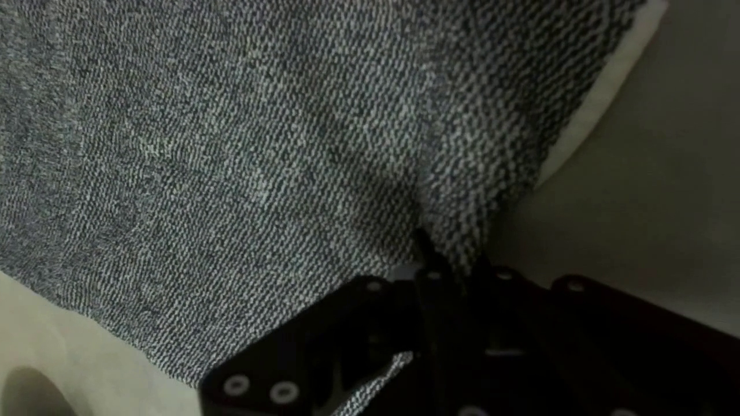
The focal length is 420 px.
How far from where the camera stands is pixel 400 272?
0.17 metres

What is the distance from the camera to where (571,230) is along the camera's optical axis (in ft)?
0.50

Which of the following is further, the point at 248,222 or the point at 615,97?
the point at 248,222

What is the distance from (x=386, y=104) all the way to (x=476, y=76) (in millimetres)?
37

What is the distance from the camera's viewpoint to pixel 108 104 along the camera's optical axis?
0.782 feet

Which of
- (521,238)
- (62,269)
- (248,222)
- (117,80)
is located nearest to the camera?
(521,238)

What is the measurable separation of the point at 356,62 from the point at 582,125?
0.09 metres

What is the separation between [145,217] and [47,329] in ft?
0.64

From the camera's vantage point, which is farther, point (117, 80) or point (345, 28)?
point (117, 80)

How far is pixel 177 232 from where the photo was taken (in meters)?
0.23

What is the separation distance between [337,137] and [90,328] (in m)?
0.27

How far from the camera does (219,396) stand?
3.18 inches

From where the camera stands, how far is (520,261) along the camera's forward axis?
0.526 ft

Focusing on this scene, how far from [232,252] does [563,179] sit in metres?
0.15

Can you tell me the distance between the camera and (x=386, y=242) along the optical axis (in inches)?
6.81

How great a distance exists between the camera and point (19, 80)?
0.27m

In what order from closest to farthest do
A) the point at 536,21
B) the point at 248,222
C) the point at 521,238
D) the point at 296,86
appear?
the point at 536,21 < the point at 521,238 < the point at 296,86 < the point at 248,222

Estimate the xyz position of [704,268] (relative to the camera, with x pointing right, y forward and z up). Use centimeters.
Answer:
(10.8, 13.7, -1.9)

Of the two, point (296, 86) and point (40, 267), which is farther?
point (40, 267)

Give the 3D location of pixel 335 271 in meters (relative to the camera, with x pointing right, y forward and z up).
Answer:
(-0.015, 0.186, -0.027)

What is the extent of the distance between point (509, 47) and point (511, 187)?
0.150 feet

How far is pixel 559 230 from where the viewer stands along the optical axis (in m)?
0.15

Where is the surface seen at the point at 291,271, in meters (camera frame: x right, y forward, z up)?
(-0.037, 0.197, -0.029)
